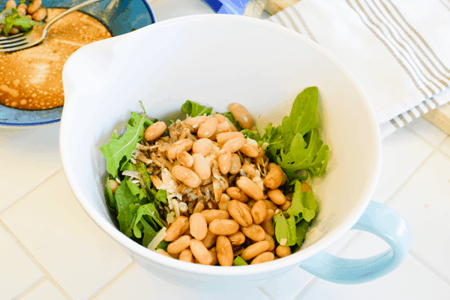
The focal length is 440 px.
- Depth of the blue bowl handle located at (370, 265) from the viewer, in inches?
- 12.4 in
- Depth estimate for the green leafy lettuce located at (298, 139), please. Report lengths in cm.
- 34.4 cm
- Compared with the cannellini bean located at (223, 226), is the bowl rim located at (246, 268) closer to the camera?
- yes
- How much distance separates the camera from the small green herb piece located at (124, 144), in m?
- 0.352 m
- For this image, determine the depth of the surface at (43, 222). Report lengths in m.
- 0.408 m
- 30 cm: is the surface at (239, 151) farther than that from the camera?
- yes
